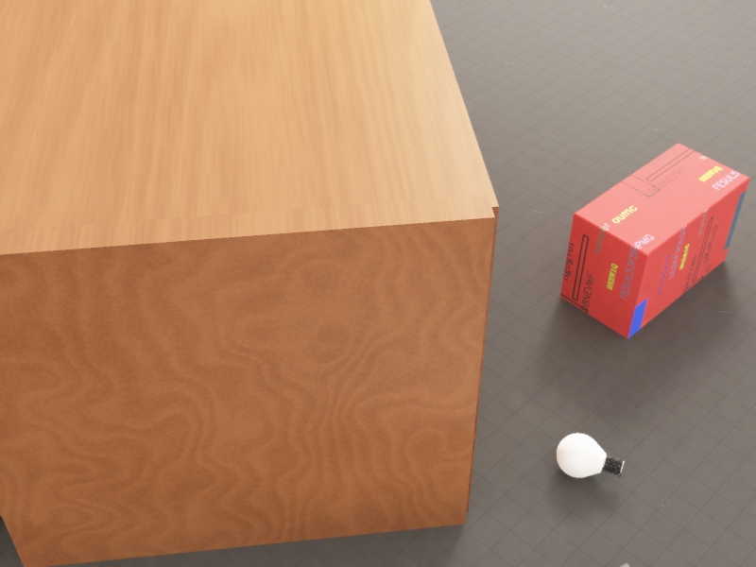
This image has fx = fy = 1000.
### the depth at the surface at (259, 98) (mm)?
520 millimetres.

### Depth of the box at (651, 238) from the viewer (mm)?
679 millimetres.

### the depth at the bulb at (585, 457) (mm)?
612 millimetres.

